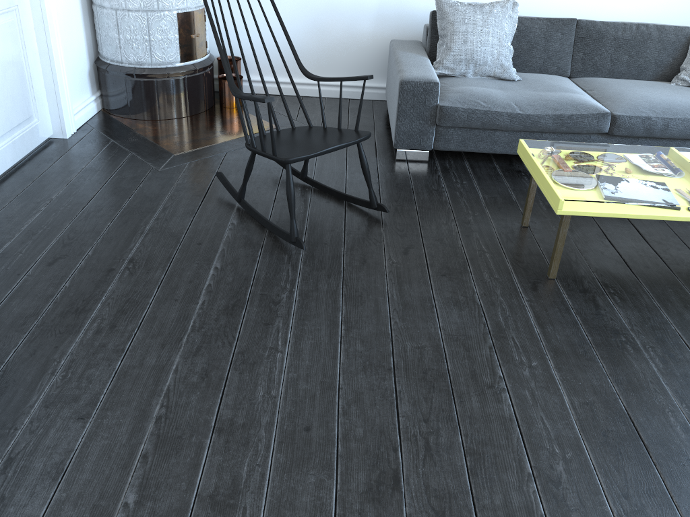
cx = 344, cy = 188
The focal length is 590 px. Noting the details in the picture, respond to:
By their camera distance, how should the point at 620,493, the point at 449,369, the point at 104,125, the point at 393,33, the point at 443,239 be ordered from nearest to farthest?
the point at 620,493
the point at 449,369
the point at 443,239
the point at 104,125
the point at 393,33

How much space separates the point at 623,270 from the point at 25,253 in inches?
96.8

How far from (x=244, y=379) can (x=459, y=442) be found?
2.18 feet

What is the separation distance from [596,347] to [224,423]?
126cm

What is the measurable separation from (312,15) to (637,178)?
8.66 meters

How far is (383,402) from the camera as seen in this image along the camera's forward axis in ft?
5.83

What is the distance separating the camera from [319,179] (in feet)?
10.3

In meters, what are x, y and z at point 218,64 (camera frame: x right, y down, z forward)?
(-0.89, -0.87, 4.18)

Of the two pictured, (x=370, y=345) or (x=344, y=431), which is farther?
(x=370, y=345)

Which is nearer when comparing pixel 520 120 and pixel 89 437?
pixel 89 437

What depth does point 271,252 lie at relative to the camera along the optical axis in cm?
248

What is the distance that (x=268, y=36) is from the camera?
14.0 ft

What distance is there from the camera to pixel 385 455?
160 centimetres

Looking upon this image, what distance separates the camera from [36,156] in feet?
10.6

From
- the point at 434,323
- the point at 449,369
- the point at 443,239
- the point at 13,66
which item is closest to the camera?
the point at 449,369

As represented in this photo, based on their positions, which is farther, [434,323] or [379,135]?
[379,135]

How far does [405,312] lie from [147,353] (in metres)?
0.90

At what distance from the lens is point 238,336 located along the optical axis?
2031mm

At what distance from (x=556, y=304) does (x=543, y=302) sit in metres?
0.05

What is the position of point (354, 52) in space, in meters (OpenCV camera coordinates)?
(0.07, -0.98, 4.29)

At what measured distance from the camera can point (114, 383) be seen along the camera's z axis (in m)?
1.79

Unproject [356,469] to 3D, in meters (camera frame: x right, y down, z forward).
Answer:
(0.03, 0.74, 1.56)

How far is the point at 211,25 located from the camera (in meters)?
2.60
